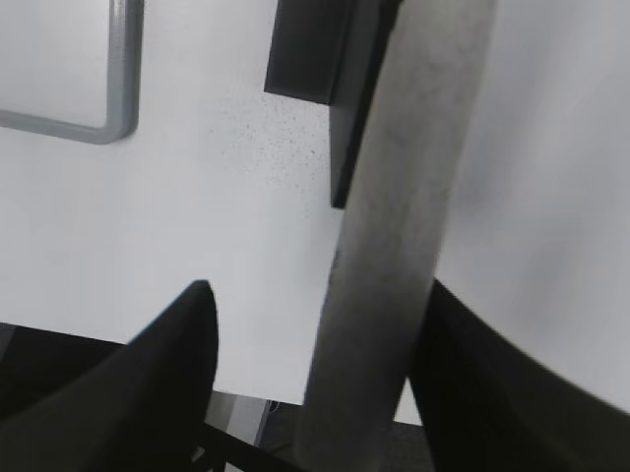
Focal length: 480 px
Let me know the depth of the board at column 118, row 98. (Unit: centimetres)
21.7 cm

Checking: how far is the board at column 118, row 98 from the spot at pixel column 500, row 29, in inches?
6.6 in

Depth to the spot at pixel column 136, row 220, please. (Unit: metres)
0.249 m

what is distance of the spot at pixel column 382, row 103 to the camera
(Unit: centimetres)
8.1 cm

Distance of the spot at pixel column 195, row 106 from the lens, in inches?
8.8 in

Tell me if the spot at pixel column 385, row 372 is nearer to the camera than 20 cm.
yes

